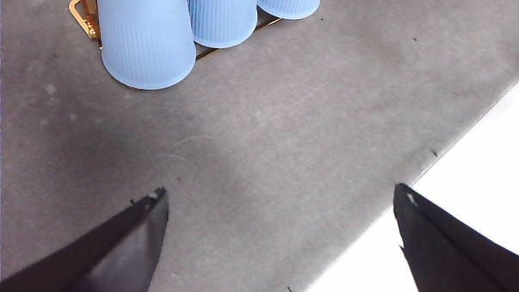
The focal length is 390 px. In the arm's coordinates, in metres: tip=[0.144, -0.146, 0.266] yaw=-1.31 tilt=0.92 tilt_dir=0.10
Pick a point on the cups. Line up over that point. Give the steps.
Cups: pixel (144, 12)
Spot straight below the gripper: (224, 288)
Gap right in the image ≈ -0.080 m
Gap up in the image ≈ 0.163 m
Image right, in the arm's axes = (cos(yaw), sin(yaw)) = (cos(-1.31), sin(-1.31)) = (0.258, -0.966)
Image up, in the arm's axes = (-sin(yaw), cos(yaw)) = (0.966, 0.258)
Move = gap right × image right + gap up × image up = -0.080 × (0.258, -0.966) + 0.163 × (0.966, 0.258) = (0.137, 0.119) m
Goal = tip + move = (0.144, -0.146) + (0.137, 0.119) = (0.281, -0.027) m
Distance to move = √(0.137² + 0.119²) = 0.181 m
Already lined up (within 0.02 m)? 0.181 ≥ 0.02, so no
